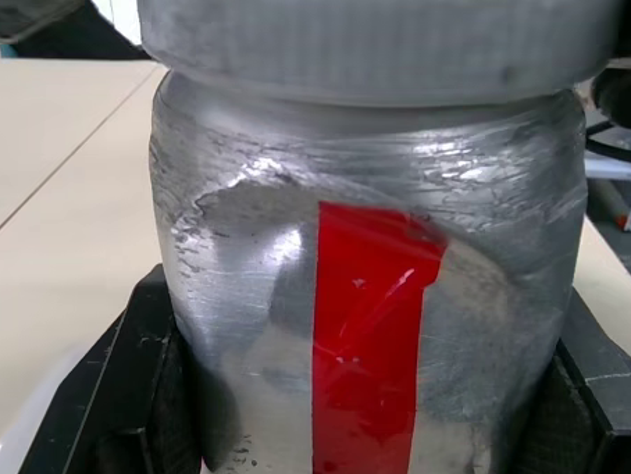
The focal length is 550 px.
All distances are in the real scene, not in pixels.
Checking: how far is pixel x=485, y=431 from pixel x=562, y=387?
approximately 10 mm
camera to pixel x=544, y=245 distance pls
approximately 59 mm
Depth reading at pixel x=541, y=377?
approximately 67 mm
Please tell me the depth of pixel x=562, y=387 as seen from the camera.
approximately 64 mm
Determine the distance from pixel x=534, y=473 to pixel x=118, y=330.
approximately 55 mm
